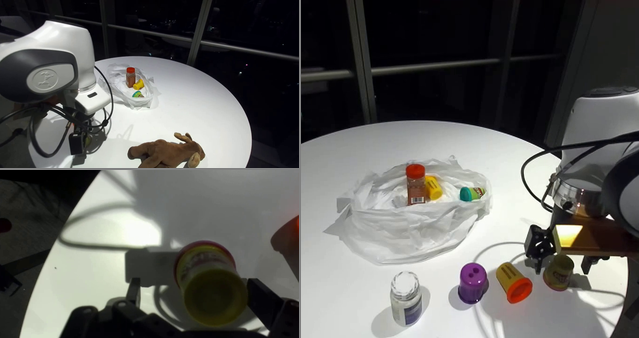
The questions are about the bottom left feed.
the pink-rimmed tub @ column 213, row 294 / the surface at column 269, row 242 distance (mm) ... 78
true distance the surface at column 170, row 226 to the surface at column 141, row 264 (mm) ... 42
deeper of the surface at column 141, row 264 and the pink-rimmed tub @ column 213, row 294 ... surface at column 141, row 264
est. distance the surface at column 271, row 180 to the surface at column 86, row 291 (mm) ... 183
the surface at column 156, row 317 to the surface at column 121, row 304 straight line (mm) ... 27
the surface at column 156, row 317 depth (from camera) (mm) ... 95
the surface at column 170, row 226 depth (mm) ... 165
